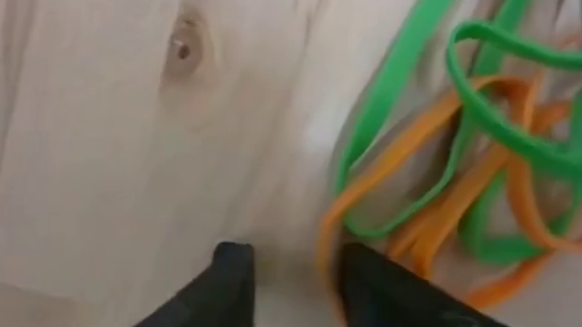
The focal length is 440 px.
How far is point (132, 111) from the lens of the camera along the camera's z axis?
0.094 m

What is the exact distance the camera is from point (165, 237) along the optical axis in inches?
3.84

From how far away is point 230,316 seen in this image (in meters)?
0.066

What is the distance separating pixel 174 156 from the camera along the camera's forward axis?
9.6 cm

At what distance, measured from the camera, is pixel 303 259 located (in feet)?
0.321

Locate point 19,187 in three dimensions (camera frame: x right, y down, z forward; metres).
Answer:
(-0.061, 0.005, 0.094)

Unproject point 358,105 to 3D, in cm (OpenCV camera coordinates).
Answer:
(1.4, -1.2, 9.5)

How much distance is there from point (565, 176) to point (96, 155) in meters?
0.098

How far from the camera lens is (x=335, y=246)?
0.099 metres

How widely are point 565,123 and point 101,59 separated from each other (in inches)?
3.95

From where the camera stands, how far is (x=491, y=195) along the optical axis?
95mm

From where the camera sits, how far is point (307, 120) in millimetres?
95

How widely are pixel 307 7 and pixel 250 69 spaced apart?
1.8 centimetres
